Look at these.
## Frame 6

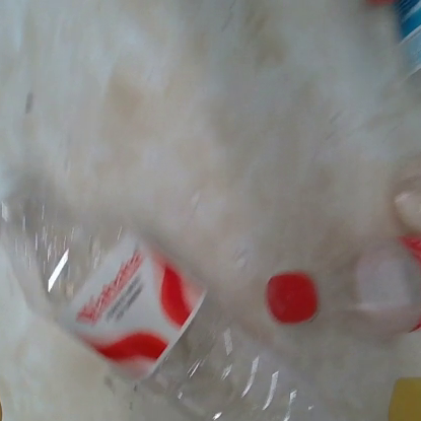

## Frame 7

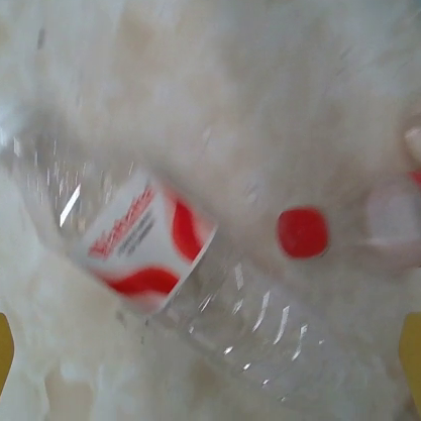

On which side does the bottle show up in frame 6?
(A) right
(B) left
(B) left

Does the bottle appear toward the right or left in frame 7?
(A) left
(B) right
(A) left

